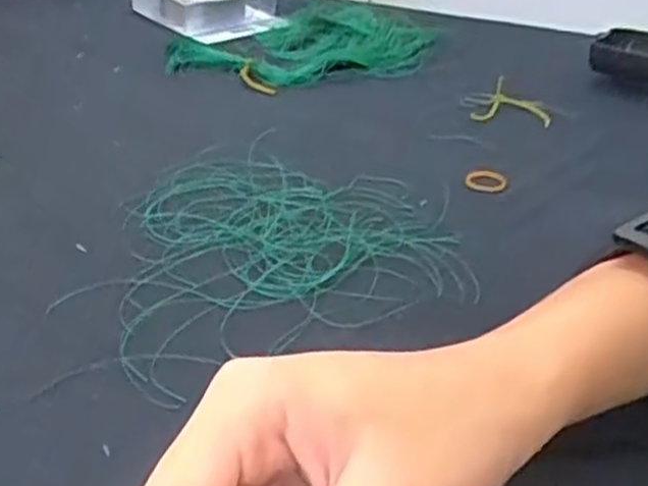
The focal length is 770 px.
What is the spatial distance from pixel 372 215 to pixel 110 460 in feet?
0.57

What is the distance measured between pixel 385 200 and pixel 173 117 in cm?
16.7

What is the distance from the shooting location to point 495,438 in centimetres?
18.8

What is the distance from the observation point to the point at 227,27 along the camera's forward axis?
1.948ft

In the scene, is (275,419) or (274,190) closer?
(275,419)

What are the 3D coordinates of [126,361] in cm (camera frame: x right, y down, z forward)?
(-7.2, 4.3, 27.4)

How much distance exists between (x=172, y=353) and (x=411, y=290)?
103 mm

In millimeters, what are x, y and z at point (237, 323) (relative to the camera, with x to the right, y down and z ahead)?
(-34, 32, 303)

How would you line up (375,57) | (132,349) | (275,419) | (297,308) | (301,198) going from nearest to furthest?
(275,419)
(132,349)
(297,308)
(301,198)
(375,57)

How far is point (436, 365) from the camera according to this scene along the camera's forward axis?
202 millimetres

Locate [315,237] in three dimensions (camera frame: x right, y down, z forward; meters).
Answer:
(-0.004, -0.002, 0.345)

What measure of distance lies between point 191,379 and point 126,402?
0.080ft

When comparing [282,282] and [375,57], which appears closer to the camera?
[282,282]

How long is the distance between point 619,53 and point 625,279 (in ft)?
0.97

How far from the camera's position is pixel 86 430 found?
24.7cm

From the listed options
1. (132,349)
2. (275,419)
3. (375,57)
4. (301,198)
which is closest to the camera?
(275,419)

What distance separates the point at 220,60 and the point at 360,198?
189mm

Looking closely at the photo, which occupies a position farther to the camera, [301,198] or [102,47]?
[102,47]

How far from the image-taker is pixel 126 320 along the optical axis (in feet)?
0.97

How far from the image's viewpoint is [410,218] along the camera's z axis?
1.211 feet

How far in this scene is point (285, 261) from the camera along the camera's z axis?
0.33 metres

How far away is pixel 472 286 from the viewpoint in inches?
12.95

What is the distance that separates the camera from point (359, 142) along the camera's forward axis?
43.7 cm
